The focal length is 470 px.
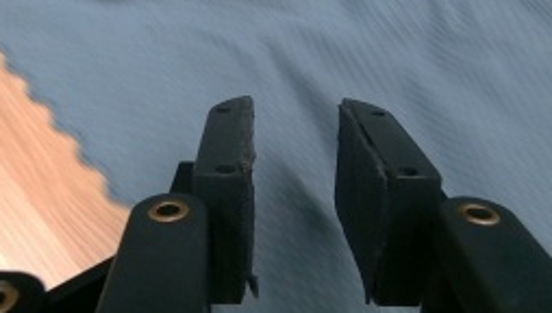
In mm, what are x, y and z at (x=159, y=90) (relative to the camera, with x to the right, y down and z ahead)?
(-34, -19, 134)

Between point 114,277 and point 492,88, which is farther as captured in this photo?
point 492,88

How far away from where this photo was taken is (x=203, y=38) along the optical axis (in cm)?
14.2

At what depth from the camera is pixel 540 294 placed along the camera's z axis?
0.184 ft

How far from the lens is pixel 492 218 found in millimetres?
70

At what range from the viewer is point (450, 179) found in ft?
0.413

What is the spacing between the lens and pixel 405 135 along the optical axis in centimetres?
8.5

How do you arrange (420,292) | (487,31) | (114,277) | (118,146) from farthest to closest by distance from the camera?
(487,31)
(118,146)
(420,292)
(114,277)

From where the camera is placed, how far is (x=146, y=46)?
0.461 ft

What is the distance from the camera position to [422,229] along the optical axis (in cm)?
7.5

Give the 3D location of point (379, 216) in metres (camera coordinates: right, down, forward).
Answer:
(0.016, 0.009, 0.076)

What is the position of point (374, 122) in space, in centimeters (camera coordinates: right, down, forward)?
(1.8, -0.6, 8.9)

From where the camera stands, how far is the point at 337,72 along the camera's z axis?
13.7 cm

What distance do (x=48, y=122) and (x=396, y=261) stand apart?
100mm

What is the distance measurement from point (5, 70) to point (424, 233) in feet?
0.411

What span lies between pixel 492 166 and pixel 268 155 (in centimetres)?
5.9

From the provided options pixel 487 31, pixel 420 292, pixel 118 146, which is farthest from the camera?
pixel 487 31

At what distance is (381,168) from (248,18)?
86 mm

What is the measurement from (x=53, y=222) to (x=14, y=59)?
55mm

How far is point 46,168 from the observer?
0.122 meters

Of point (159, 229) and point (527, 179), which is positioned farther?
point (527, 179)

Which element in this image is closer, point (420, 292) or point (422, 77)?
point (420, 292)

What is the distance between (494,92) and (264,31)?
7.0cm
